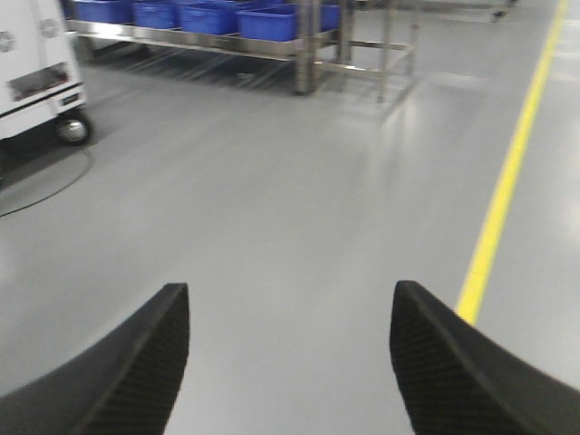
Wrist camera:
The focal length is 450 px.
Q: What's the camera-distance offset of the spot at (403, 83) beyond the spot at (402, 407)?
A) 49 cm B) 398 cm C) 98 cm D) 197 cm
A: D
Q: depth of the spot at (424, 304)
A) 10 cm B) 19 cm
A: A
Q: Guess how far the spot at (183, 73) is from the lens.
A) 354 cm B) 162 cm
A: A
Q: Compared with the spot at (181, 120), is the spot at (479, 149) closer to the camera?
A) Yes B) No
A: A
Q: the camera and the spot at (363, 312) more than 70 cm apart?
A) Yes B) No
A: A
